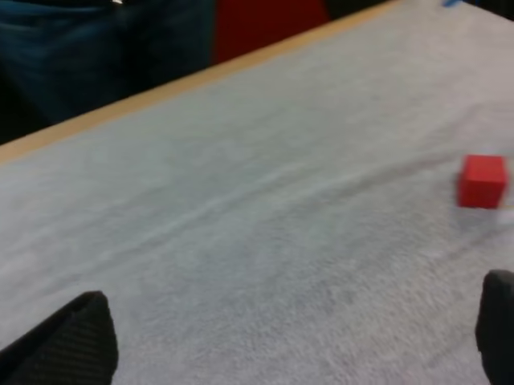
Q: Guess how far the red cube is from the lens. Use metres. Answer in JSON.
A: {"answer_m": 0.467}
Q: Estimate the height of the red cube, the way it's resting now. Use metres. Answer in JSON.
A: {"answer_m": 0.035}
